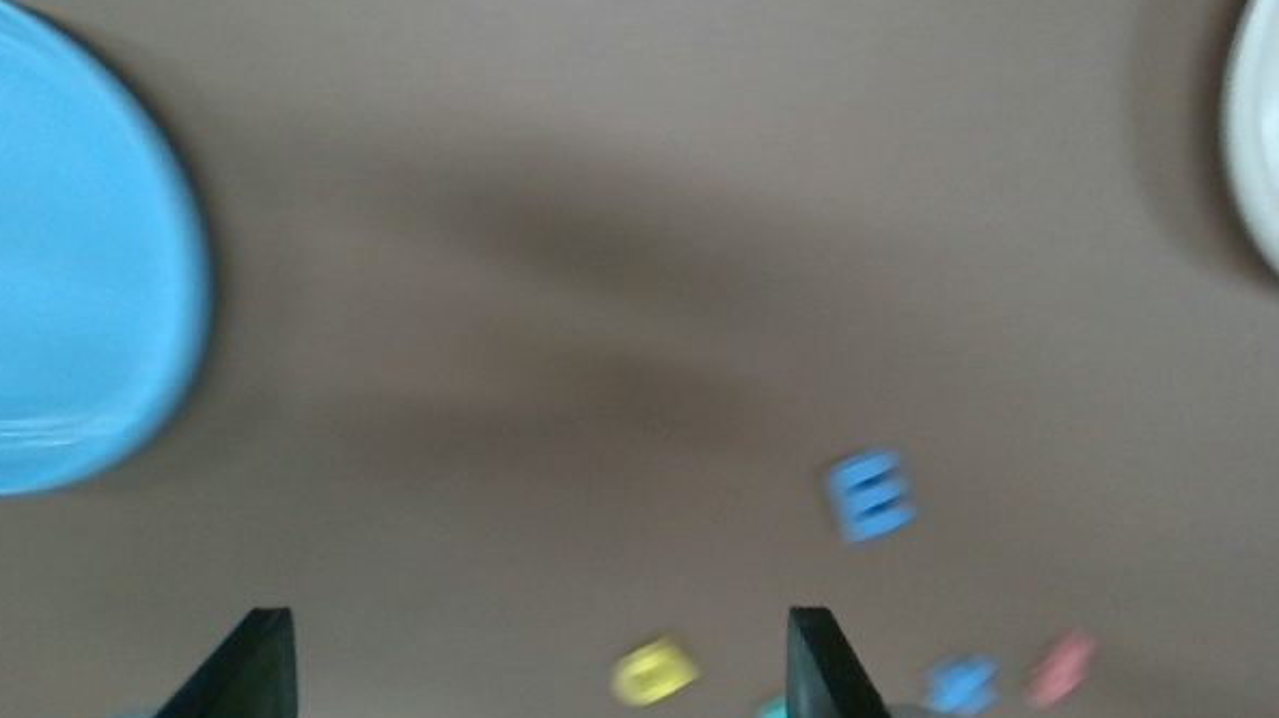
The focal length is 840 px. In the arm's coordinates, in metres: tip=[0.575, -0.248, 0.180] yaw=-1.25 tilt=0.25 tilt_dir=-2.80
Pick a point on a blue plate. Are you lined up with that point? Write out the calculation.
Blue plate: at (29, 233)
Going straight down, the gripper lands at: (566, 308)
Offset right in the picture ≈ -0.208 m
Offset up in the picture ≈ 0.036 m
Picture right, in the arm's axes = (cos(yaw), sin(yaw)) = (cos(-1.25), sin(-1.25)) = (0.315, -0.949)
Picture up, in the arm's axes = (-sin(yaw), cos(yaw)) = (0.949, 0.315)
Move = offset right × picture right + offset up × picture up = -0.208 × (0.315, -0.949) + 0.036 × (0.949, 0.315) = (-0.031, 0.209) m
Goal = tip + move = (0.575, -0.248) + (-0.031, 0.209) = (0.544, -0.039) m
Distance to move = √((-0.031)² + 0.209²) = 0.211 m
Lined up (within 0.02 m)? 0.211 ≥ 0.02, so no
